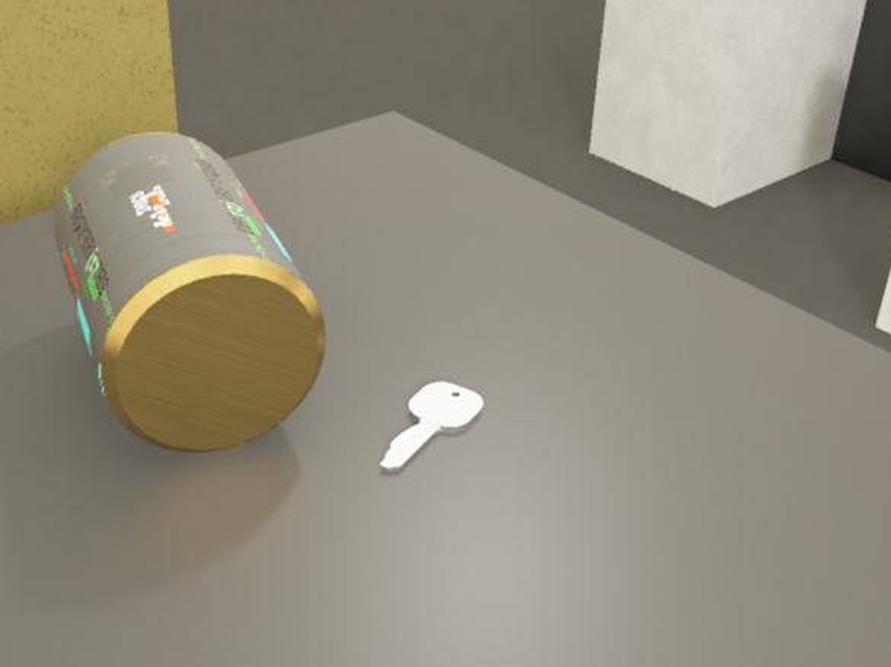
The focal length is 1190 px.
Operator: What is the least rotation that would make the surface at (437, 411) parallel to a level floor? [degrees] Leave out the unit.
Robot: 0
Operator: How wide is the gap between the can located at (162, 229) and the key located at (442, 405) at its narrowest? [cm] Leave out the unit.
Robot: 3.2
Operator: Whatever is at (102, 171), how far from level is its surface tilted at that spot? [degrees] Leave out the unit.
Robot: 30
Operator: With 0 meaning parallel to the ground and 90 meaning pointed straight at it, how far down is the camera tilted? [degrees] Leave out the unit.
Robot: 32
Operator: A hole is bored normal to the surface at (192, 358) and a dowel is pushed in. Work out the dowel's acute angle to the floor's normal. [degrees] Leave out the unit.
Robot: 90
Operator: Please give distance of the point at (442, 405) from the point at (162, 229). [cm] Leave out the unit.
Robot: 11.6
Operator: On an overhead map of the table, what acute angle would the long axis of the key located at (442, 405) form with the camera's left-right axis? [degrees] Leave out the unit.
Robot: 60
